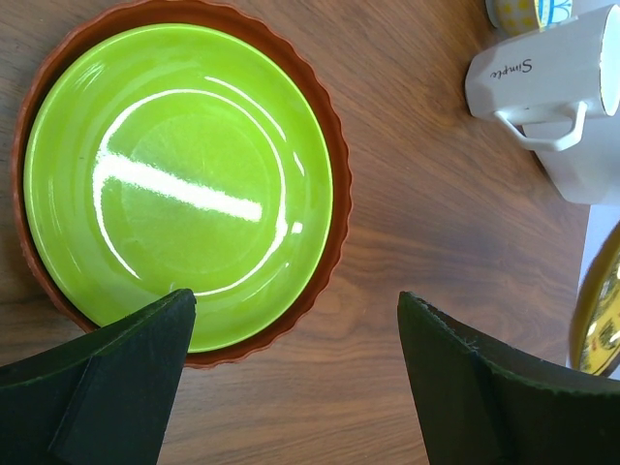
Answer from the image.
Someone who gets it right says the white mug is on which side of the gripper in the camera view, left or right?
1) left 2) right
Answer: 2
If the left half of the photo were blacked out, could you still see the part of the lime green plate near (x=177, y=171)?
1) no 2) yes
Answer: 1
